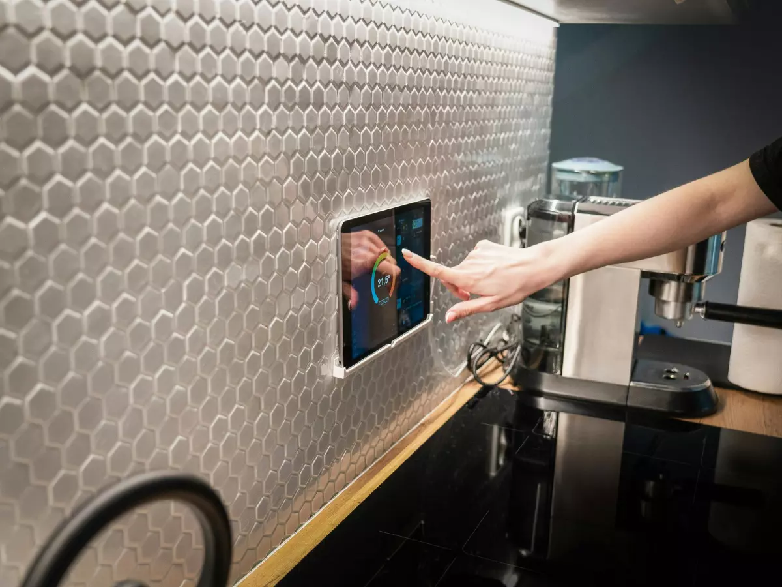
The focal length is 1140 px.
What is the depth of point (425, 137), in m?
1.458
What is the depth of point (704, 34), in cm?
195.2
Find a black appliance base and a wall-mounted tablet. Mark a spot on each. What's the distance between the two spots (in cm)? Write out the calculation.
Black appliance base: pixel (640, 391), depth ≈ 162.7 cm
Wall-mounted tablet: pixel (382, 278), depth ≈ 136.0 cm
Difference in the image plane ≈ 39.8 cm
Depth difference = 162.7 - 136.0 = 26.7 cm
Straight-line distance = √(difference in the image plane² + depth difference²) = √(39.8² + 26.7²) = 47.9 cm
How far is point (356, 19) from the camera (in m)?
1.262
